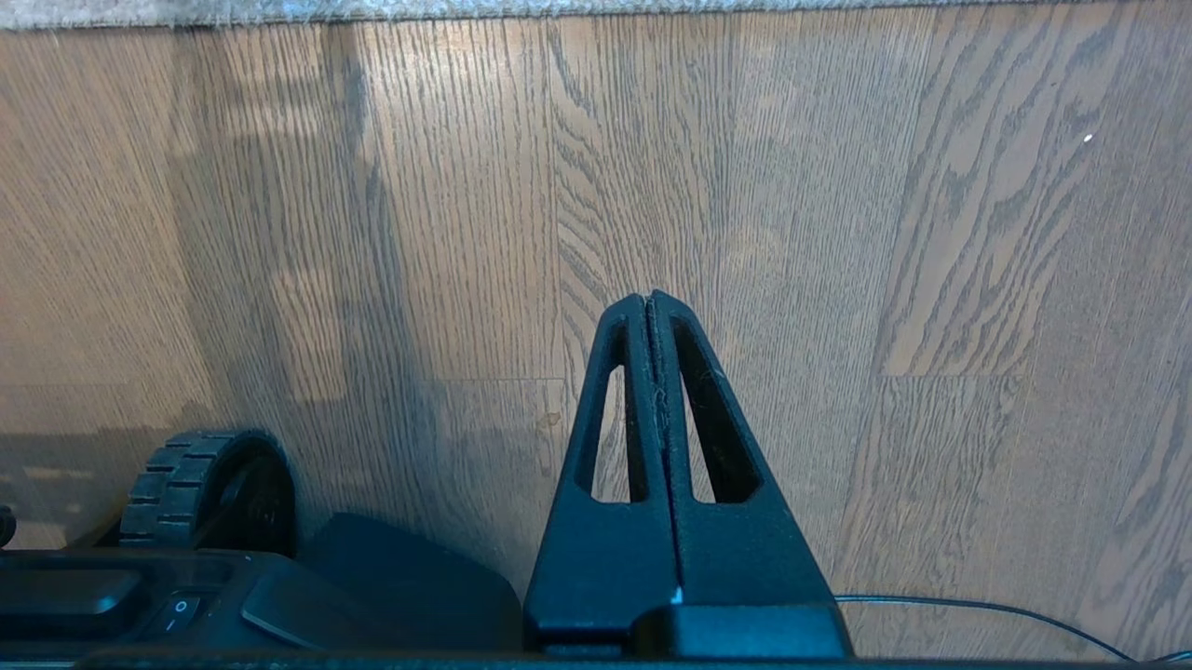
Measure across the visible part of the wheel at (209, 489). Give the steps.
Physical span ≈ 12.7 cm
Edge pixels: (133, 486), (294, 493)
Span in pixels = √((294 - 133)² + (493 - 486)²) = 161 px
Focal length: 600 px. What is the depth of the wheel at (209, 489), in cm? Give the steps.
Distance = focal length · physical span / span in pixels = 600 · 12.7 / 161 = 47.3 cm
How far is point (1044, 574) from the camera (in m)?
0.56
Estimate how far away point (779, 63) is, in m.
0.39
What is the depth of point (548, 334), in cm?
47.8
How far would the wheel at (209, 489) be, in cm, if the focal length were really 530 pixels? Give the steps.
Distance = focal length · physical span / span in pixels = 530 · 12.7 / 161 = 41.8 cm
